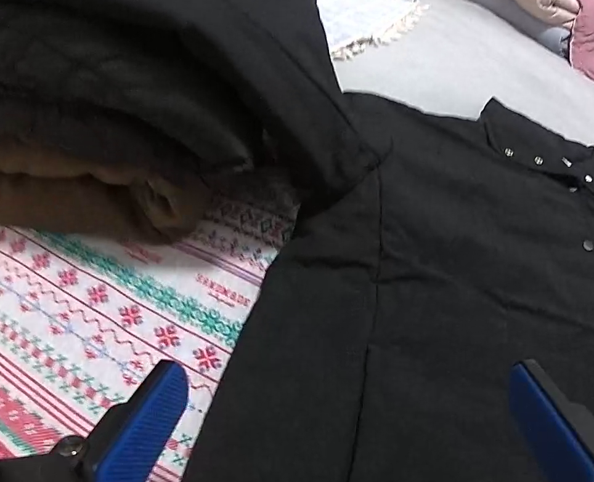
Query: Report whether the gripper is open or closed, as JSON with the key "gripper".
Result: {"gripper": "open"}
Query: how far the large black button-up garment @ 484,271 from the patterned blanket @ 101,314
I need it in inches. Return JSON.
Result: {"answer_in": 9.6}
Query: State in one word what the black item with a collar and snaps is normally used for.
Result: Wearing
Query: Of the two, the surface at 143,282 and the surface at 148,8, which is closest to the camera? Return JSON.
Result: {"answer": "surface at 148,8"}
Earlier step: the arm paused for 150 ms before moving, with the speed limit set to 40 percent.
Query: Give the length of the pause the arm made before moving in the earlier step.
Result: 150 ms
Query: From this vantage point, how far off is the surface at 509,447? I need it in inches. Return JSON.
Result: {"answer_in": 6.6}
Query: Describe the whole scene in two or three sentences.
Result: A black collared garment with metal snaps lies spread over a pale surface and a white fabric with red and green patterns. On the left is a bundle of black and brown fabric, and more fabric, some of it pink, is at the top right. Two blue-padded gripper fingers reach in from the bottom corners.
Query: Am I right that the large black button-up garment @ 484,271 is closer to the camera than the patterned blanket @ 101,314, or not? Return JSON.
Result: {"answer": false}
